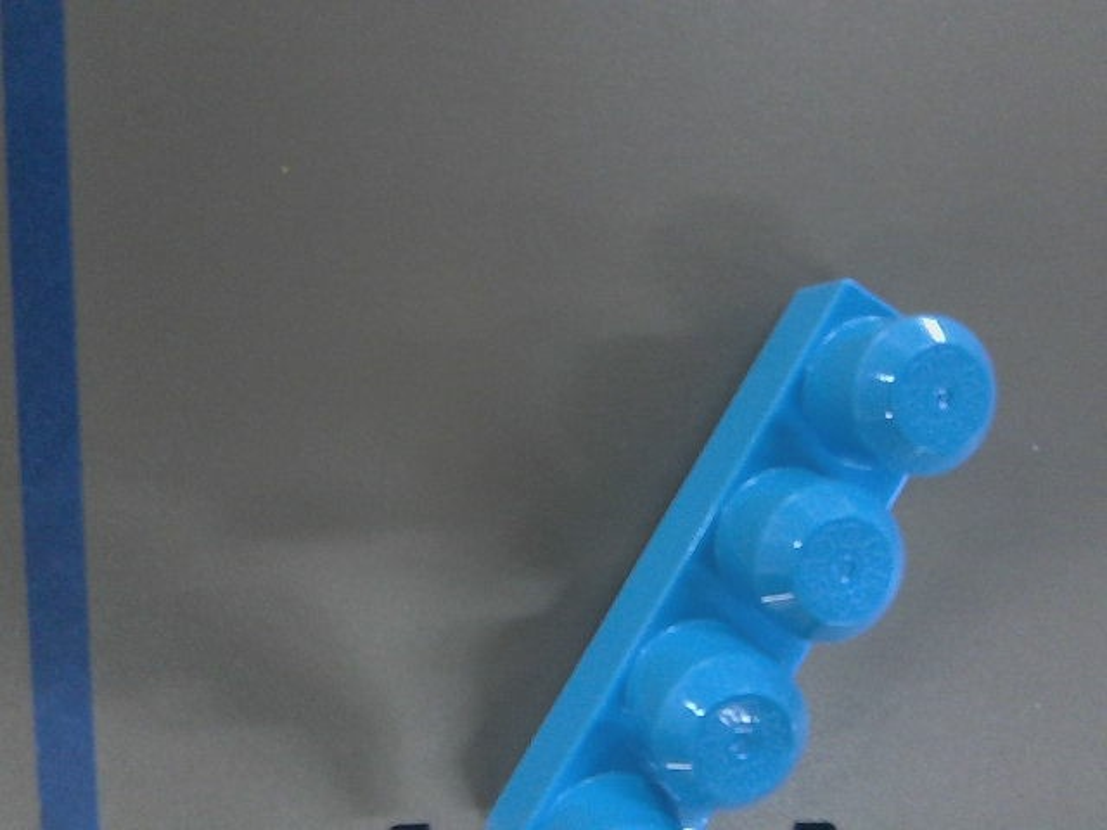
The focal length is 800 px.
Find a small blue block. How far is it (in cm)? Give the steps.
Location: (675, 725)
Edge pixels: (654, 535), (832, 639)
Span in pixels = sqrt((832 - 654)^2 + (639 - 535)^2) = 206 px
True span ≈ 3.8 cm
Depth = focal length * true span / span in pixels = 800 * 3.8 / 206 = 14.8 cm
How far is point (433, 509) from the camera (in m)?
0.159
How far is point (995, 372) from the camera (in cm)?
17.9
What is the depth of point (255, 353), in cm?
15.0
